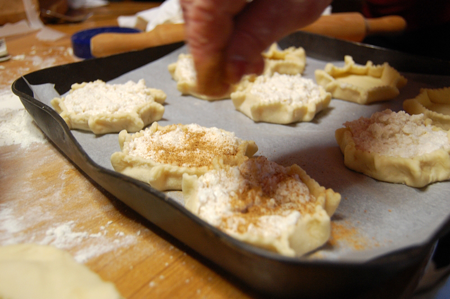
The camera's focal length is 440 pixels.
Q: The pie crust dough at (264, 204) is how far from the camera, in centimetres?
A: 30.0
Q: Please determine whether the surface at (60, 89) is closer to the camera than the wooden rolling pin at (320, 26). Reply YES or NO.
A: YES
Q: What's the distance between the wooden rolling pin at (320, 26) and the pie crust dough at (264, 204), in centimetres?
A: 30.3
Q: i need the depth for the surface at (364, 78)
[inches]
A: 18.1
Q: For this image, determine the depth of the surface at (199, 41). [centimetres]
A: 26.1
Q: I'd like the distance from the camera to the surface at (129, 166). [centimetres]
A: 33.9
